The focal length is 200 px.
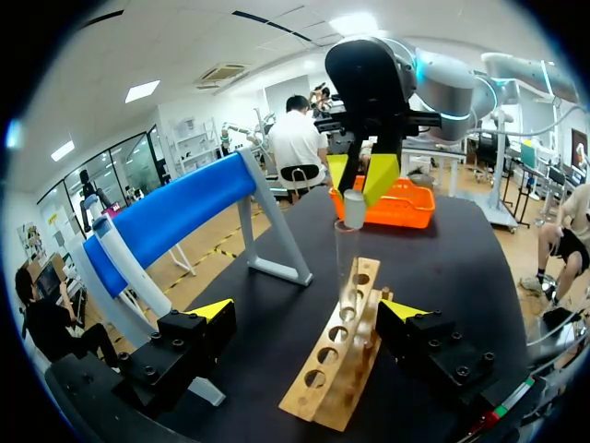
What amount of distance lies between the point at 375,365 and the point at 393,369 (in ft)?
0.090

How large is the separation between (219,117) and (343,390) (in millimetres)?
5752

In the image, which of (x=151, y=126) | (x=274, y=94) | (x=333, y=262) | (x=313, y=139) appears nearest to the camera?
(x=333, y=262)

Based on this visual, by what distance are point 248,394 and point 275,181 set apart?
2.702 meters

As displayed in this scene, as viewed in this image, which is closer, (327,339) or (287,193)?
(327,339)

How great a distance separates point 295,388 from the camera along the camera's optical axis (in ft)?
0.487

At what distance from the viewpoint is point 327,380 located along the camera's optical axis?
151mm

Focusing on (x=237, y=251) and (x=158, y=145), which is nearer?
(x=237, y=251)

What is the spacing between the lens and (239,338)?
11.63 inches

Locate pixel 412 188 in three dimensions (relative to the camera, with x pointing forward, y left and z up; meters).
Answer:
(0.534, -0.337, 0.131)

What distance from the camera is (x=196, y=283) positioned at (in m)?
1.573

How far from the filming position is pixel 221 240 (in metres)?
2.158

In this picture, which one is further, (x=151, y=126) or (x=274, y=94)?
(x=274, y=94)

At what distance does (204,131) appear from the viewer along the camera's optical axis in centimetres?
388.6

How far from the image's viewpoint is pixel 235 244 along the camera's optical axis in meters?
2.042

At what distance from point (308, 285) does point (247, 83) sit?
553.5cm

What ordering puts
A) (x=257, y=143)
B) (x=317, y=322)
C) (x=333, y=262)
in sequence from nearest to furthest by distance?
(x=317, y=322), (x=333, y=262), (x=257, y=143)

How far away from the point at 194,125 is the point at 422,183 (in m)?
4.642

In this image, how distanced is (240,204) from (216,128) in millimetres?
5031

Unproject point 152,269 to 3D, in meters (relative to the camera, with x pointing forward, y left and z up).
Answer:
(1.882, 1.906, -0.491)

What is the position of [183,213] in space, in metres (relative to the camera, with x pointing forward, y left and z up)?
(0.206, 0.147, 0.021)

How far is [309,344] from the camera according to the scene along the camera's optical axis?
10.71 inches

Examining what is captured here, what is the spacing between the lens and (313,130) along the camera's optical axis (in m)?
1.409
